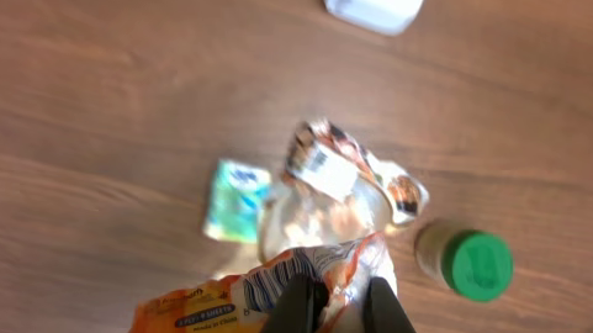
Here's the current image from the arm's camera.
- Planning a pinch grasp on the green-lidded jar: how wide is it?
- 58 millimeters, roughly.
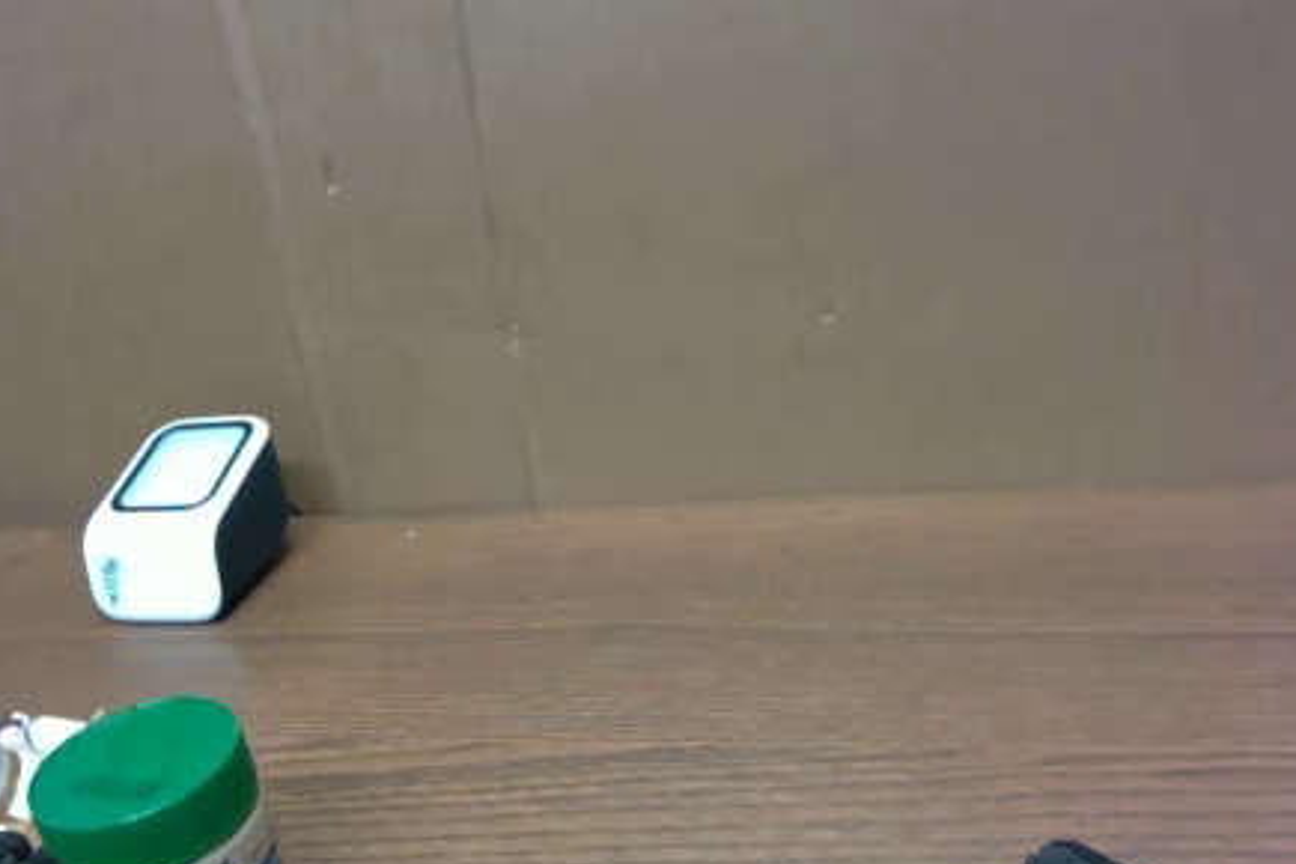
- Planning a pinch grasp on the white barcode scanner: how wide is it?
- 117 millimeters, roughly.
